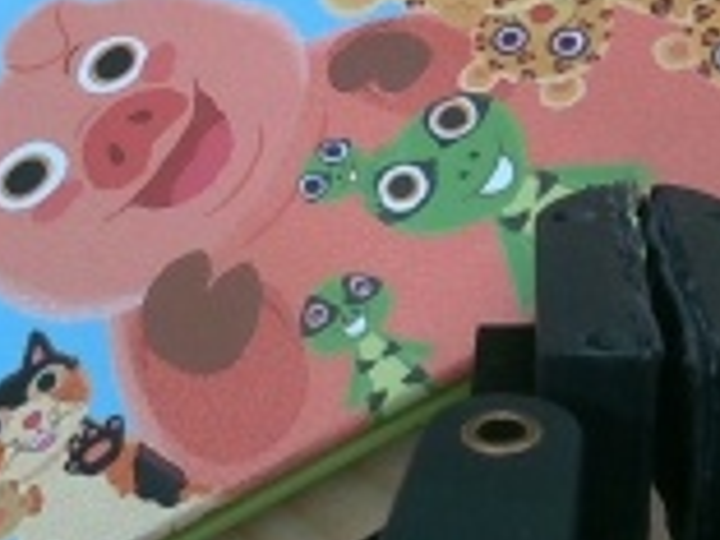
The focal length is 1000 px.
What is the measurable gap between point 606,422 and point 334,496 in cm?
4.3

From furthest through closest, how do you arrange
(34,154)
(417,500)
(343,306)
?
1. (34,154)
2. (343,306)
3. (417,500)

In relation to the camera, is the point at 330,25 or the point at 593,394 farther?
the point at 330,25

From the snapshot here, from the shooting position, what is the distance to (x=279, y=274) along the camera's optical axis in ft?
0.35

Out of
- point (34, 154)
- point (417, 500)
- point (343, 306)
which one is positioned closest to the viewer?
point (417, 500)

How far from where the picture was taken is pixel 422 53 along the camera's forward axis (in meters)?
0.12

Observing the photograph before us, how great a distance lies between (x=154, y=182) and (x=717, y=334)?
7.1 cm

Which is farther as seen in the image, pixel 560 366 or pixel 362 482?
pixel 362 482

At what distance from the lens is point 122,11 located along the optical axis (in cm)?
14.0

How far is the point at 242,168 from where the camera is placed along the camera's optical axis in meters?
0.12

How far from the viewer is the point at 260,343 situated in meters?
0.10

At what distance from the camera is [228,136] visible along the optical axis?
0.12 meters

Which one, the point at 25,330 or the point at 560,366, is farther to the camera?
the point at 25,330

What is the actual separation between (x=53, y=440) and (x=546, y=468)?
58 mm

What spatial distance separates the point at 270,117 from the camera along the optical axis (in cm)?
12.1

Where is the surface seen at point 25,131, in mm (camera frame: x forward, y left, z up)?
(130, 40, 17)

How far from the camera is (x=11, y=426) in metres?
0.11

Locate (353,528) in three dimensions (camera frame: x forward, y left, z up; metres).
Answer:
(0.106, 0.000, -0.026)

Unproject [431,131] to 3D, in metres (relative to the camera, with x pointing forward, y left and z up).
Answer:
(0.114, -0.008, 0.016)

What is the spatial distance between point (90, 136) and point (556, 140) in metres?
0.06

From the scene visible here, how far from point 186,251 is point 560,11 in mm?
53

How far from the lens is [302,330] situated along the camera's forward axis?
4.10 inches
